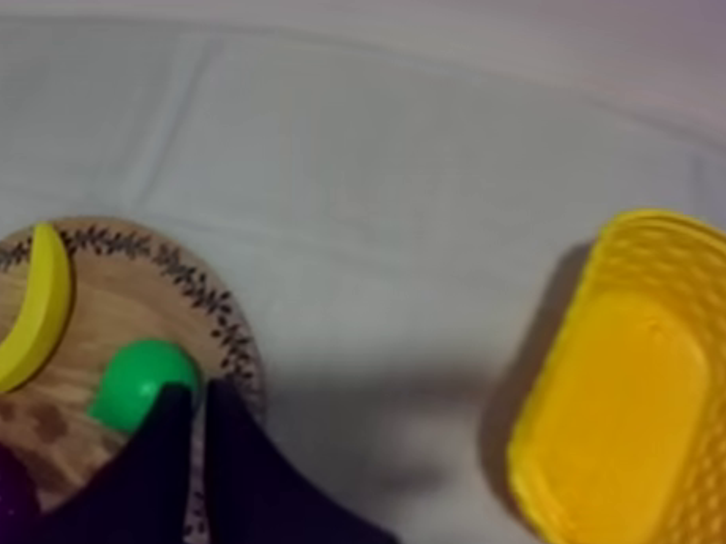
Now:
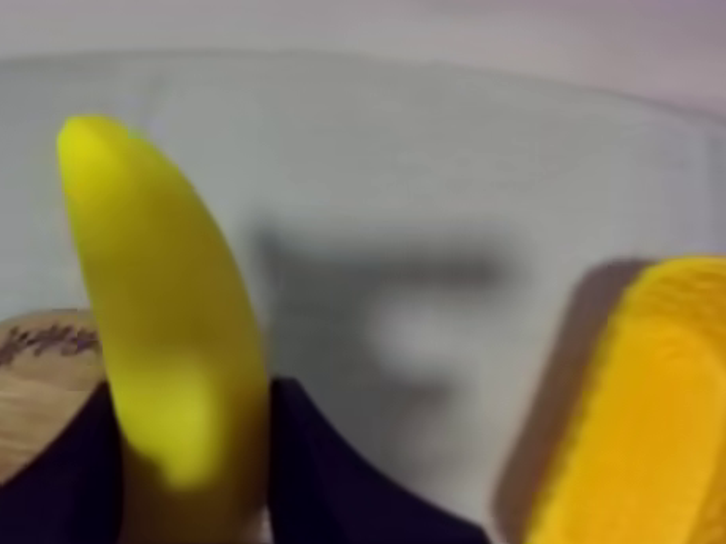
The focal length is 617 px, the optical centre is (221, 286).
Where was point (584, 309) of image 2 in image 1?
[568, 277]
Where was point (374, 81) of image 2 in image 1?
[405, 69]
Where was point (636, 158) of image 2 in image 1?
[627, 161]
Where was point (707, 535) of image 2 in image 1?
[674, 502]
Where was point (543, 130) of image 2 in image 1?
[546, 126]
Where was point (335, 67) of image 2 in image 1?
[373, 53]
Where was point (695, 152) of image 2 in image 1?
[681, 164]
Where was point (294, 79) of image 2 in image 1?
[336, 58]
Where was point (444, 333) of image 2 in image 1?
[440, 277]
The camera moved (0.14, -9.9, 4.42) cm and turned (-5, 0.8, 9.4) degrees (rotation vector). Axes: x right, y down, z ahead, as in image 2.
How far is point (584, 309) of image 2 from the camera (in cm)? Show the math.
Match in image 1: (568, 277)
Lens distortion: too large to triangulate
Depth ~ 35.8 cm
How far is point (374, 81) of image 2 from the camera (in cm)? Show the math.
Match in image 1: (405, 69)
Lens distortion: too large to triangulate
Depth ~ 42.4 cm
